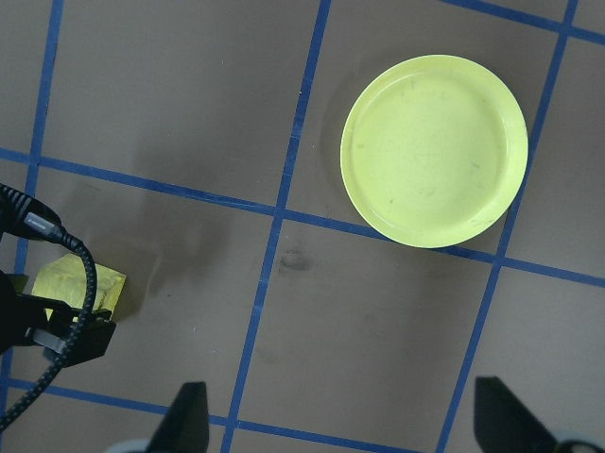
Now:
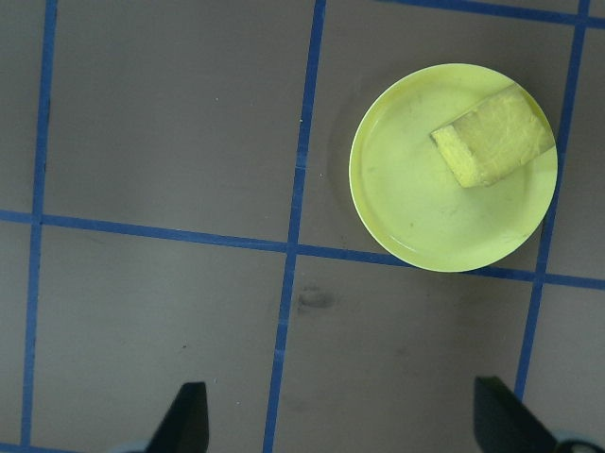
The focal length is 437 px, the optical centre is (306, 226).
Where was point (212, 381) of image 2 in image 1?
[191, 330]
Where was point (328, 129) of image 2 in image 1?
[324, 104]
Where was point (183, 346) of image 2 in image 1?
[168, 295]
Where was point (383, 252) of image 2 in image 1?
[362, 224]
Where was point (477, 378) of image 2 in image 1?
[434, 345]
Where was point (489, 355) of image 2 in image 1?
[446, 325]
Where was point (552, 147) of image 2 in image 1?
[524, 144]
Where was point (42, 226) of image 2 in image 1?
[39, 167]
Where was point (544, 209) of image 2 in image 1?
[510, 199]
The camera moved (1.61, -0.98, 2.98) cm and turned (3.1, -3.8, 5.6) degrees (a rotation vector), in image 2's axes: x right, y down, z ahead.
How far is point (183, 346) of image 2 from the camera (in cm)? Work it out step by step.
In image 1: (168, 295)
Lens distortion: small
Without the rotation = (168, 295) rotated by (-3.1, 3.8, -5.6) degrees = (206, 330)
Parallax in x = 206 - 183 = 23 px
Pixels from centre = 206 - 306 = -100 px
Depth = (focal length * move right - pixels from centre * move ahead) / parallax = (437 * 1.61 - (-100) * 2.98) / 23 = (703.57 - (-298)) / 23 = 1001.57 / 23 = 43.5 cm
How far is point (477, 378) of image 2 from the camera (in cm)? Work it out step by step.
In image 1: (434, 345)
Lens distortion: small
Without the rotation = (434, 345) rotated by (-3.1, 3.8, -5.6) degrees = (481, 359)
Parallax in y = 359 - 378 = -19 px
Pixels from centre = 359 - 226 = 133 px
Depth = (focal length * move down - pixels from centre * move ahead) / parallax = (437 * (-0.98) - 133 * 2.98) / (-19) = (-428.26 - 396.34) / (-19) = -824.6 / (-19) = 43.4 cm
